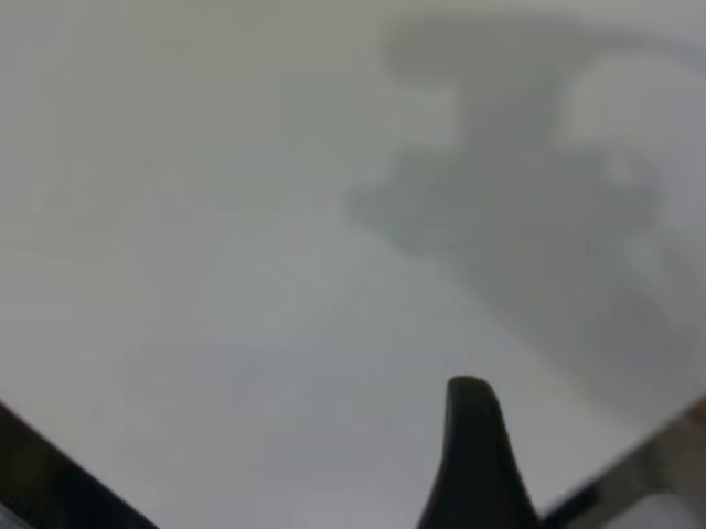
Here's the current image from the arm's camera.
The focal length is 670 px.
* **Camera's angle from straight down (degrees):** 22
